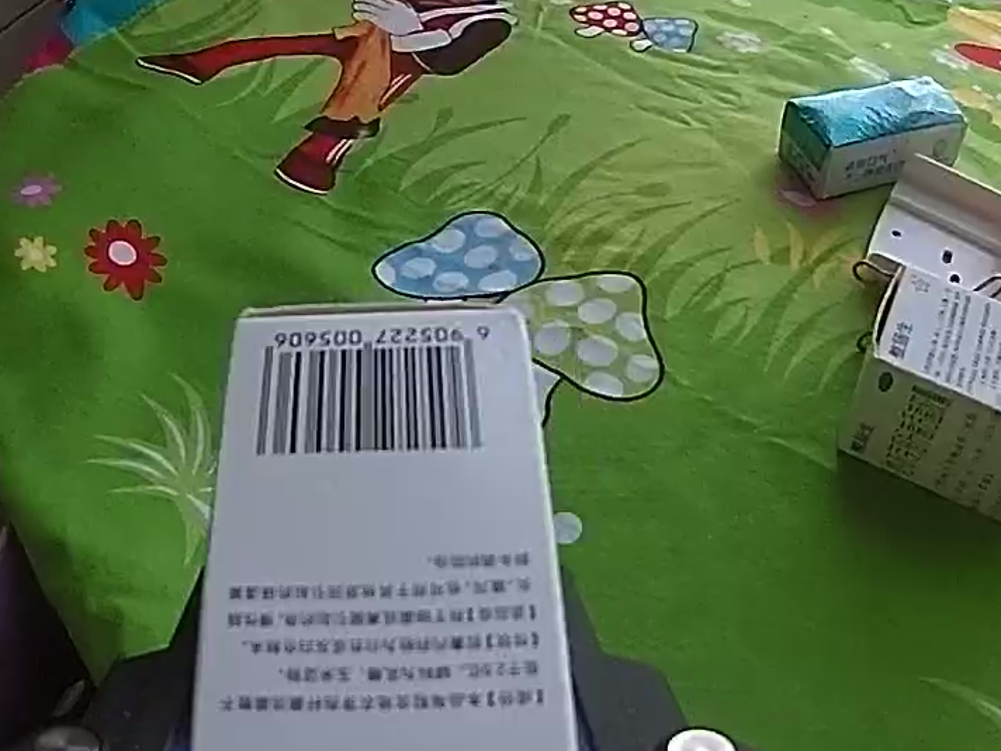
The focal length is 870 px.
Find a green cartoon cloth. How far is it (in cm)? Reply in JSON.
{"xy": [657, 612], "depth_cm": 19.7}
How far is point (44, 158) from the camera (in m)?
0.319
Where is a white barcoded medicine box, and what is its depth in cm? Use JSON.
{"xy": [383, 570], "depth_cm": 9.0}
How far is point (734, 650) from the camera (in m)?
0.187
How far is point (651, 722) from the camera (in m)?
0.083
